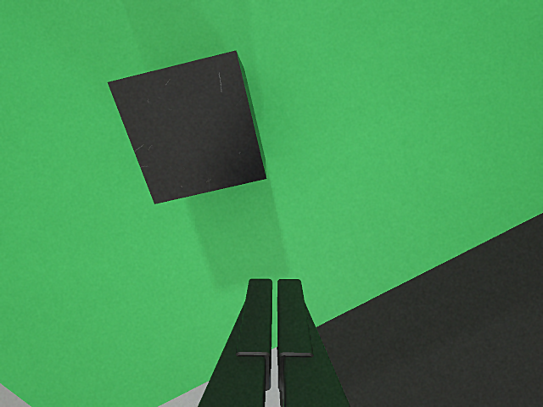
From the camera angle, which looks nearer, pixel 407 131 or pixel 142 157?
pixel 142 157

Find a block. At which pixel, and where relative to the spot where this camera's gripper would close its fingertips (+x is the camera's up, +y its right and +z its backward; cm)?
(192, 126), offset (6.4, -3.1, 0.7)

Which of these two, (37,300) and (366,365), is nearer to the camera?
(37,300)

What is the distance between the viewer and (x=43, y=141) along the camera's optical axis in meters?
0.148

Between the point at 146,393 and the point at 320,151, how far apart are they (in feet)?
0.714

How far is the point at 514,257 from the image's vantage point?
21.88 inches

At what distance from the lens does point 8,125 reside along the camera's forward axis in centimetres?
14.5

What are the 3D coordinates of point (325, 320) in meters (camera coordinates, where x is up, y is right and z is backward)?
(-0.081, 0.037, -0.192)

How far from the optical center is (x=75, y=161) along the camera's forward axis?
0.152 m

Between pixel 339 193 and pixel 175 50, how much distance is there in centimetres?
11.5

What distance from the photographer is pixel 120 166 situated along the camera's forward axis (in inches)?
6.04

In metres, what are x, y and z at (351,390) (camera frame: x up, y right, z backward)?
(-0.346, 0.148, -0.512)

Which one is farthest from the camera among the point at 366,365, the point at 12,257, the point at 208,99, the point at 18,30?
the point at 366,365

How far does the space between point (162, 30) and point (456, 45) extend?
146 millimetres

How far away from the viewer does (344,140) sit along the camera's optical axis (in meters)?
0.153

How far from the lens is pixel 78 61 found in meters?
0.136

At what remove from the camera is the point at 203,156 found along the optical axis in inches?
4.20

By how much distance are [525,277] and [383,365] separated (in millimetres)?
307
